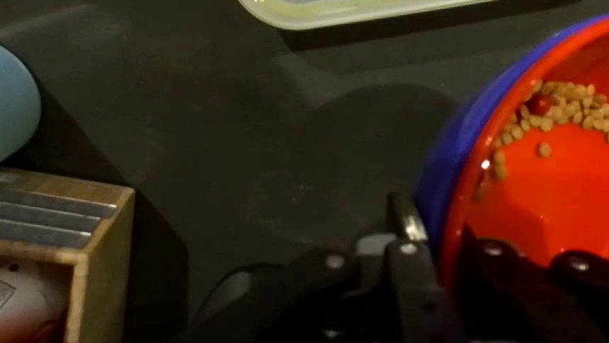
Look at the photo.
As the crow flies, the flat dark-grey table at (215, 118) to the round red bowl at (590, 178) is 21 centimeters.
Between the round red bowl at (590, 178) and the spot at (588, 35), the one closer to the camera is the spot at (588, 35).
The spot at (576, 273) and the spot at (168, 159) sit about 26 centimeters from each other.
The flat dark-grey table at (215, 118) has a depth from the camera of 32 centimeters.
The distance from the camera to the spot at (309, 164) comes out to 33 centimeters.
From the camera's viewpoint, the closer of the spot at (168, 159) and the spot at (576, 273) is the spot at (576, 273).
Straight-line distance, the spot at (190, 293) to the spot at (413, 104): 20 centimeters.
